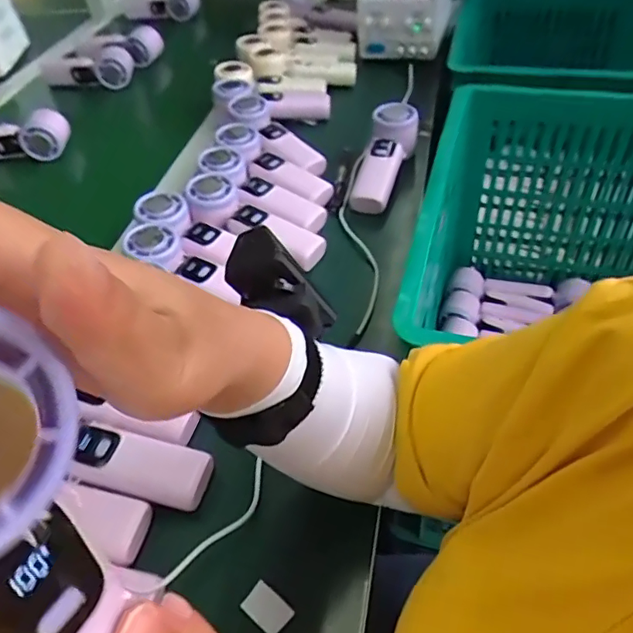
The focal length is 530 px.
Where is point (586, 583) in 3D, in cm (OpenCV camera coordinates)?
(9.9, 9.7, 19.3)

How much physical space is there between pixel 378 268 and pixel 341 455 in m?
0.28

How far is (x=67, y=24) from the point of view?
1.34m

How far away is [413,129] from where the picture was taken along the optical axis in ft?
2.14

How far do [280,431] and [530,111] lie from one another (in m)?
0.62

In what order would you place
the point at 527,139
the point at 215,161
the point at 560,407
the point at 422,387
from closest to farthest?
the point at 560,407 < the point at 422,387 < the point at 215,161 < the point at 527,139

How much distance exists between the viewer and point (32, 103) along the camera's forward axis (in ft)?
3.44

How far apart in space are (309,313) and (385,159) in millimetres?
424

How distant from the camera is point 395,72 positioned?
97.8cm

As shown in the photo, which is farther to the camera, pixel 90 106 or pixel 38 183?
pixel 90 106

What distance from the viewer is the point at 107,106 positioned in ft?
3.58

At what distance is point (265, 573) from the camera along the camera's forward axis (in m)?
0.43

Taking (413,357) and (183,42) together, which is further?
(183,42)

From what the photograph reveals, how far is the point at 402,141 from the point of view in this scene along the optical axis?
662mm

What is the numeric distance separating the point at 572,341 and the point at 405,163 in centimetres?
47.0

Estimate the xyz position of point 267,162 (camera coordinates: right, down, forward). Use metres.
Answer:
(-0.061, -0.191, 0.655)

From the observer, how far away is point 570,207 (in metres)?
0.78

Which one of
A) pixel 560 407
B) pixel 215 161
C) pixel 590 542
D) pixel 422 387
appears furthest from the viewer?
pixel 215 161

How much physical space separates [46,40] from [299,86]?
3.188 ft

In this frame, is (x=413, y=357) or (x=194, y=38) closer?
(x=413, y=357)

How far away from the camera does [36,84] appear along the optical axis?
1.04 m

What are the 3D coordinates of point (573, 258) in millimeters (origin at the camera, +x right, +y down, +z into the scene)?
(411, -92, 849)

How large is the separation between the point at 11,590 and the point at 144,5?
136.2 cm
